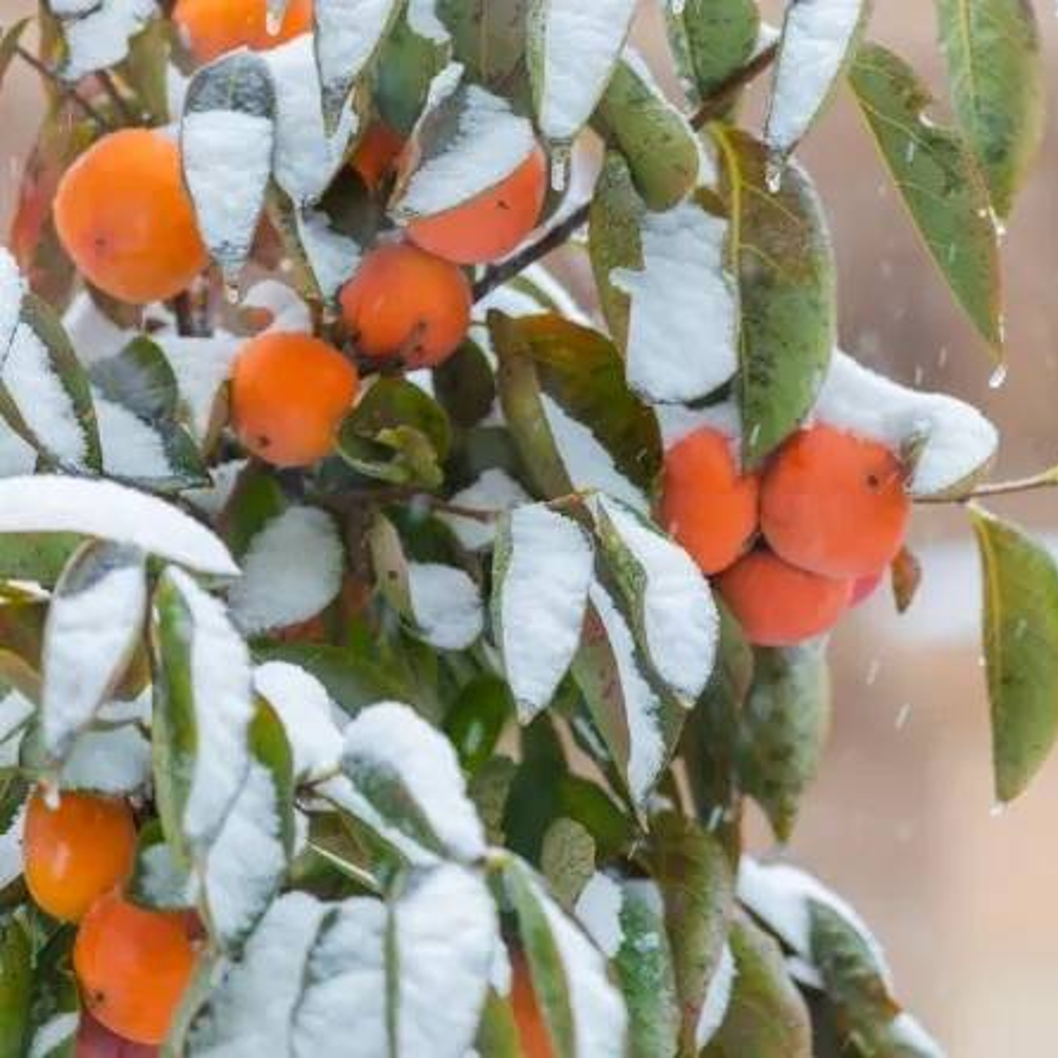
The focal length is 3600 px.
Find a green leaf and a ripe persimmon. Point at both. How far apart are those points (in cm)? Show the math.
Green leaf: pixel (776, 291), depth ~ 112.2 cm
Ripe persimmon: pixel (129, 217), depth ~ 114.0 cm
Difference in the image plane ~ 20.6 cm
Depth difference = 114.0 - 112.2 = 1.8 cm
Distance = sqrt(difference in the image plane**2 + depth difference**2) = sqrt(20.6**2 + 1.8**2) = 20.7 cm
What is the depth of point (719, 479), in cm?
114.1
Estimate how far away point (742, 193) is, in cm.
113.0
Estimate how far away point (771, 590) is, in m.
1.182
